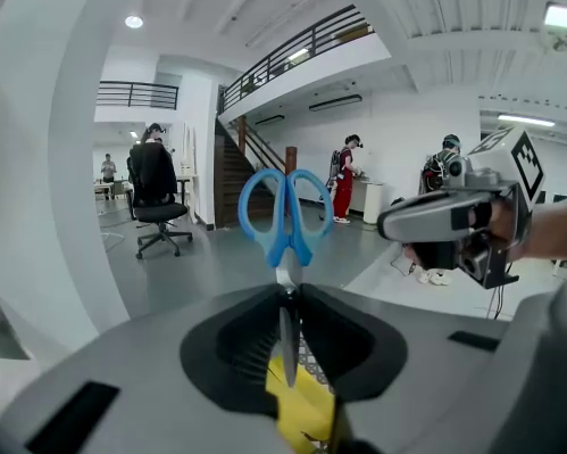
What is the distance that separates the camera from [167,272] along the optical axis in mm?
1358

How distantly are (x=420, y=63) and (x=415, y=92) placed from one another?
839mm

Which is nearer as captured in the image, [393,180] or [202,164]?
[202,164]

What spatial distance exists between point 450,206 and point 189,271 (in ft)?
5.523

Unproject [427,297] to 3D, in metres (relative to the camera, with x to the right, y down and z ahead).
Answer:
(1.466, 0.783, 1.419)

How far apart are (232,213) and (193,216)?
63.5 centimetres

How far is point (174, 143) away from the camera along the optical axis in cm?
356.9

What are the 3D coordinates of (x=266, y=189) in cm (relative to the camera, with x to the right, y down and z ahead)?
(-37.9, -81.9, 369.1)

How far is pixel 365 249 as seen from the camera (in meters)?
2.036

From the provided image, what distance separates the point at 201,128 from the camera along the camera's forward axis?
2.083 metres

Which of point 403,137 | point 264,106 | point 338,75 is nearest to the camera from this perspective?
point 338,75

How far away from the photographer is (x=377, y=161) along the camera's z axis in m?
2.843

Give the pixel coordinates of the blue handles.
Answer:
[288,217]

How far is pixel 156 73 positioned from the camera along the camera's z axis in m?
3.361

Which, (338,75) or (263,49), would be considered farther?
(263,49)

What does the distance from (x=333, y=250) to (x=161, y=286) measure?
1.745 metres

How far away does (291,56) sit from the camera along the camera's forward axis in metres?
2.555

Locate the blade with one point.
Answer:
[289, 336]

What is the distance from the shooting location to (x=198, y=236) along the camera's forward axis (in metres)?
2.145
